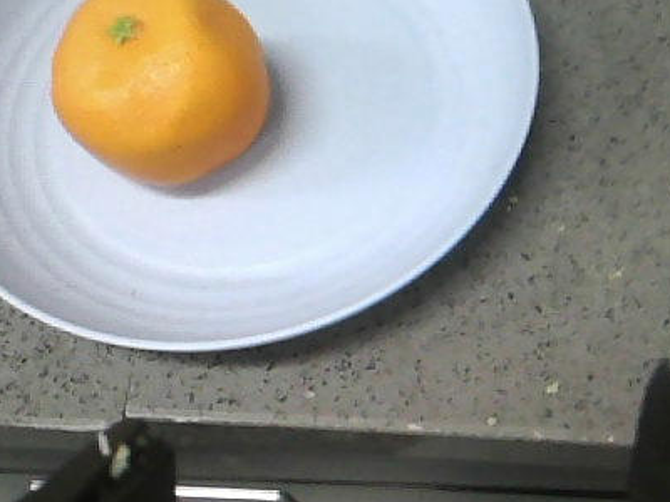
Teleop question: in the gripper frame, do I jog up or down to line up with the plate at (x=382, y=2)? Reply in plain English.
In the gripper's frame, pointing straight at the plate at (x=382, y=2) requires the gripper to move up.
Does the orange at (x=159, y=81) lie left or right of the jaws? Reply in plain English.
With the gripper as reference, the orange at (x=159, y=81) sits to the left.
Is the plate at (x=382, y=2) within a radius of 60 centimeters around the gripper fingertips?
Yes.
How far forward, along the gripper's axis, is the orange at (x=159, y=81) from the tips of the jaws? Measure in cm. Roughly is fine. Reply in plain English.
Projected onto the approach axis, the distance from the fingertips to the orange at (x=159, y=81) comes to 17 centimeters.
